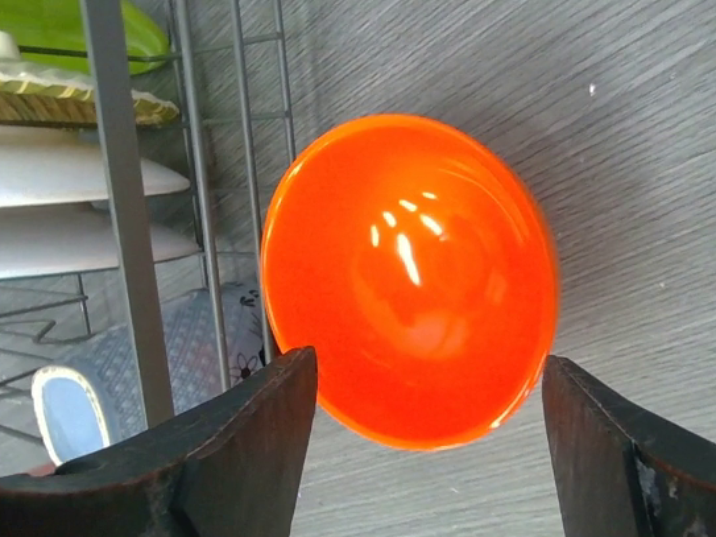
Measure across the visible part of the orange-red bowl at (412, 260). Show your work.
True size ≈ 10.9 cm
Opposite edges: (313, 144), (510, 415)
Size in the image = √((510 − 313)² + (415 − 144)²) = 335 px
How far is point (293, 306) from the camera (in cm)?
21.4
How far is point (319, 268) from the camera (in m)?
0.218
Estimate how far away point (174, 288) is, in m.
0.324
